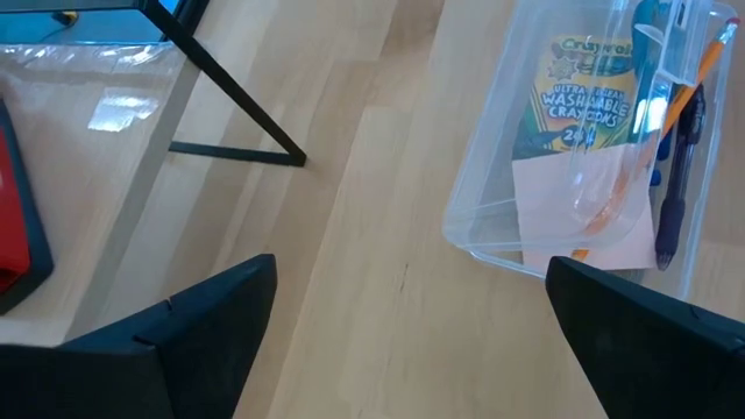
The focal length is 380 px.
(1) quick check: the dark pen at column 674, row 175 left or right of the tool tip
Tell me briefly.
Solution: Confirmed: right.
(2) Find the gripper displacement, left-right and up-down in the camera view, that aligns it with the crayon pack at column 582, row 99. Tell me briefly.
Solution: Slide 0.135 meters to the right and 0.041 meters up.
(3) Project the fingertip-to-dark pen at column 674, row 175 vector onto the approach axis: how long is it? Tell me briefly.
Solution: Approximately 0.140 meters.
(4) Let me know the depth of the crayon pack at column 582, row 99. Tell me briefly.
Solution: 0.264 meters.
